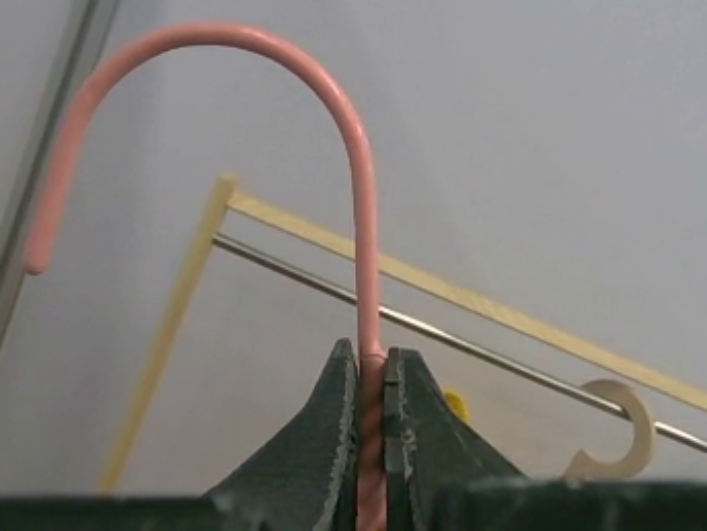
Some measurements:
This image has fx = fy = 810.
What distance is the spot at pixel (x=681, y=33) from the camera at?
[1] 198.1cm
[2] 70.4cm
[3] 118.1cm
[4] 42.0cm
Answer:
[2]
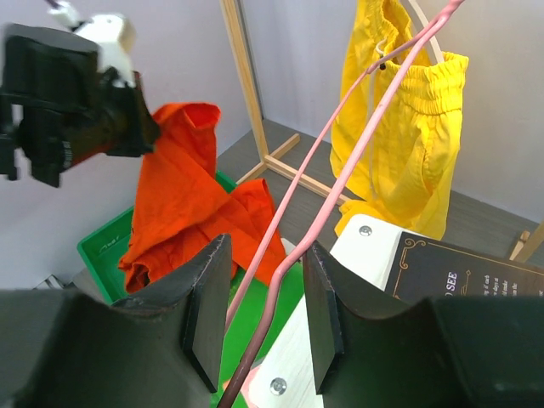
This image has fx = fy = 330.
What distance is the spot at pixel (x=8, y=252) from the camera at?
[1] 69.1cm
[2] 45.7cm
[3] 30.2cm
[4] 104.7cm
Answer:
[1]
